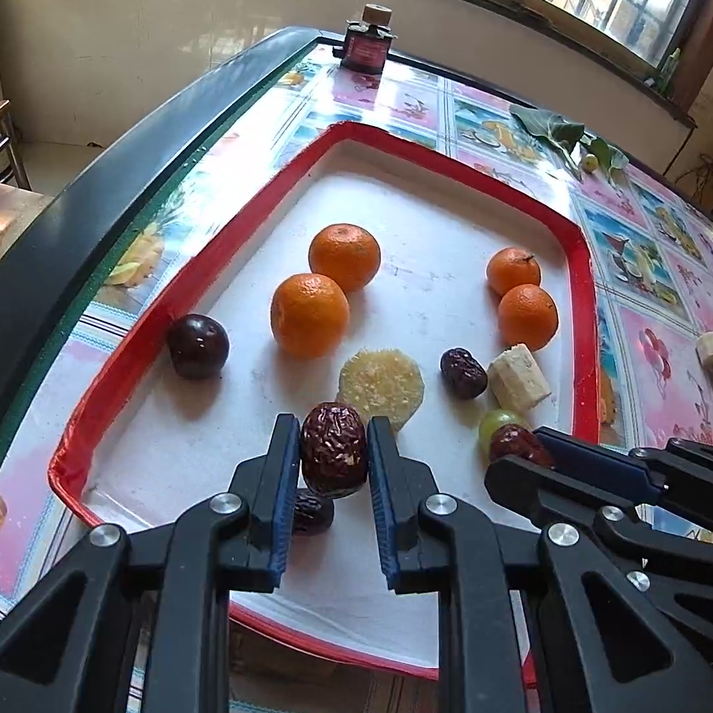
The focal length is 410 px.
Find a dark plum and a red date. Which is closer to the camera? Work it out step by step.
Dark plum: at (198, 345), depth ≈ 14.9 cm
Red date: at (334, 448), depth ≈ 10.8 cm
Depths: 10.8 < 14.9
Closer: red date
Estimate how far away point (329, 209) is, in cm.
24.1
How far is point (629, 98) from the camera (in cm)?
87.8
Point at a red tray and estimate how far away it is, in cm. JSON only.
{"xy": [585, 299], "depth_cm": 21.4}
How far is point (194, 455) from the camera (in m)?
0.145
